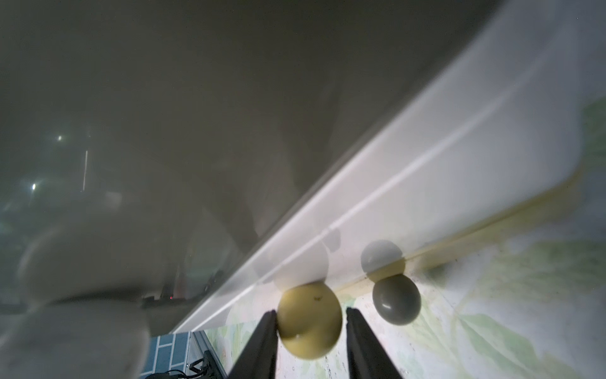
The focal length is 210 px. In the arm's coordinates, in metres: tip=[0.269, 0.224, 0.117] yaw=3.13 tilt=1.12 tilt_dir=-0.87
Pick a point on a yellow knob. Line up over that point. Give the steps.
Yellow knob: at (310, 320)
Going straight down, the gripper lands at: (384, 304)
Gap right in the image ≈ 0.011 m, after correcting for the viewing angle (in raw pixels, the point is left of the landing spot)
Gap up in the image ≈ 0.002 m
Image right, in the arm's axes = (cos(yaw), sin(yaw)) = (cos(3.13), sin(3.13)) = (-1.000, 0.012)
Image up, in the arm's axes = (-sin(yaw), cos(yaw)) = (-0.012, -1.000)
Move = gap right × image right + gap up × image up = 0.011 × (-1.000, 0.012) + 0.002 × (-0.012, -1.000) = (-0.011, -0.002) m
Target = tip + move = (0.269, 0.224) + (-0.011, -0.002) = (0.258, 0.222) m
Length of the move = √((-0.011)² + (-0.002)²) = 0.011 m
Lined up before the move (within 0.02 m)? 0.011 < 0.02, so yes
